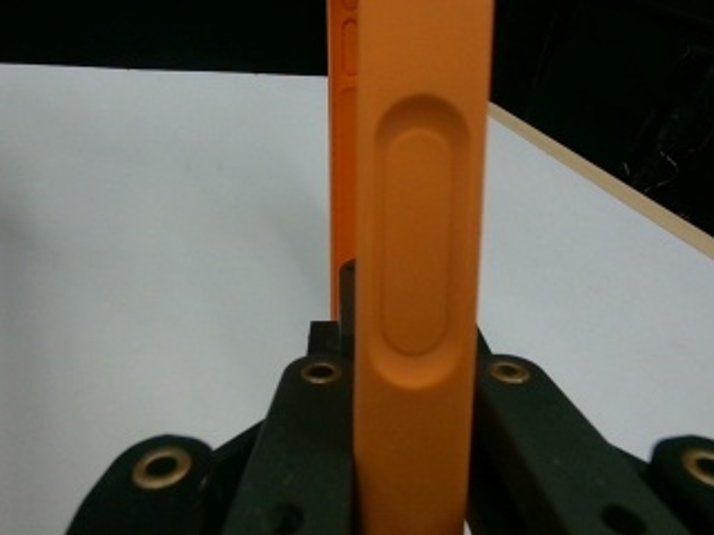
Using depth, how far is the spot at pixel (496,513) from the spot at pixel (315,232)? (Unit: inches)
9.9in

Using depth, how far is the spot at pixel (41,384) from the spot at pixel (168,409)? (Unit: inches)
2.0in

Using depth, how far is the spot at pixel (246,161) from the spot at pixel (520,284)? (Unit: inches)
8.4in

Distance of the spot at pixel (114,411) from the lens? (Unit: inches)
7.2in

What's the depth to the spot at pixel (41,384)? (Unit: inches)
7.3in

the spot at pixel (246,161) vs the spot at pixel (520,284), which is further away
The spot at pixel (246,161)

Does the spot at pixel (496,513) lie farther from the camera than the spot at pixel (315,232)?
Nope

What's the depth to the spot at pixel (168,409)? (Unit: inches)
7.4in

